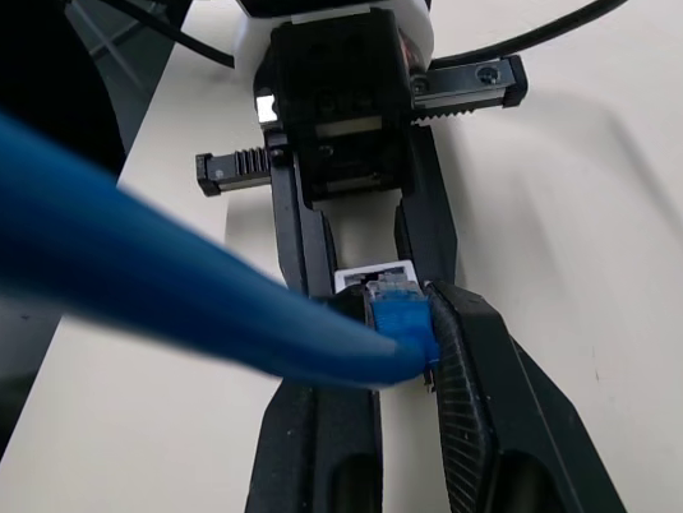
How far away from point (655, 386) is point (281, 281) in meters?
0.117

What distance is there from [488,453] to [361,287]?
0.137ft

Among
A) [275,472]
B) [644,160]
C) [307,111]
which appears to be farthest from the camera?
[644,160]

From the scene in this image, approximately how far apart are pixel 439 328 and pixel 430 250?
5.3 centimetres

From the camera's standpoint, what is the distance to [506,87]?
0.499 ft

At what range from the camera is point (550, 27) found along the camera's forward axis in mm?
203

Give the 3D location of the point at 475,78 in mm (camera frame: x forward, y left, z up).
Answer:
(153, -41, 54)

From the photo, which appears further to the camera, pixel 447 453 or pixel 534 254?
pixel 534 254

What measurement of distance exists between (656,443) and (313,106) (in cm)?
12.8

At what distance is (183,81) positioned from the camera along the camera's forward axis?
0.254 metres

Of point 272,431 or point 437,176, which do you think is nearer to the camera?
point 272,431

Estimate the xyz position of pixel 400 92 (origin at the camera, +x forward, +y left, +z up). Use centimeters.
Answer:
(13.5, -1.6, 4.4)

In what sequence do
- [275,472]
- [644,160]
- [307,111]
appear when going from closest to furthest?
[275,472] < [307,111] < [644,160]

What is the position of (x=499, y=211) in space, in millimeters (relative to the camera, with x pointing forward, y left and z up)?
(182, -58, 16)

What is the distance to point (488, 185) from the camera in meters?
0.190

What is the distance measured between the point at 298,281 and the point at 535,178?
10.8cm

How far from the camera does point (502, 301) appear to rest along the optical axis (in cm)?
16.0

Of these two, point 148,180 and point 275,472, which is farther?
point 148,180

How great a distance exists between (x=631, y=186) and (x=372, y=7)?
11.6 cm

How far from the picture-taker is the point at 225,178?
16.8 cm

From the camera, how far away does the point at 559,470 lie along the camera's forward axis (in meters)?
0.058

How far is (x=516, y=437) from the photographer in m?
0.060

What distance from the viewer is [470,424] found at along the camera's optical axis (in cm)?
6.6
